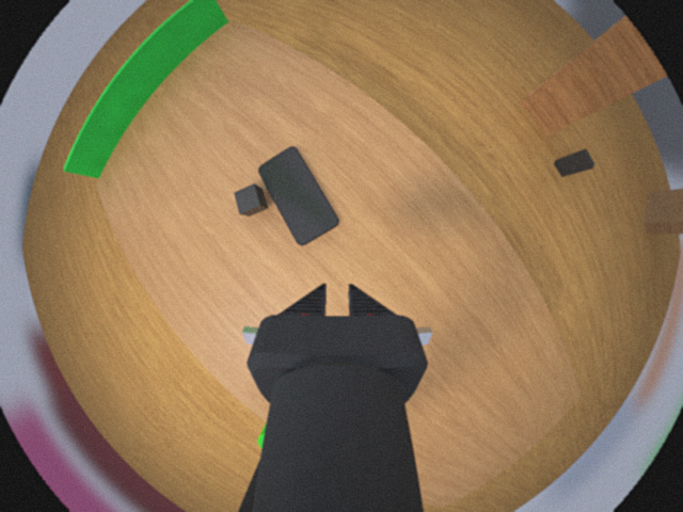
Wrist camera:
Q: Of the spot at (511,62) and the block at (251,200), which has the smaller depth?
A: the block at (251,200)
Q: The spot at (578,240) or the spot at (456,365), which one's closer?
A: the spot at (456,365)
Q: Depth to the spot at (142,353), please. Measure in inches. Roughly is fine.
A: ~42 in
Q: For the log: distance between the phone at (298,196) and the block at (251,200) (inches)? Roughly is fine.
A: ~3 in
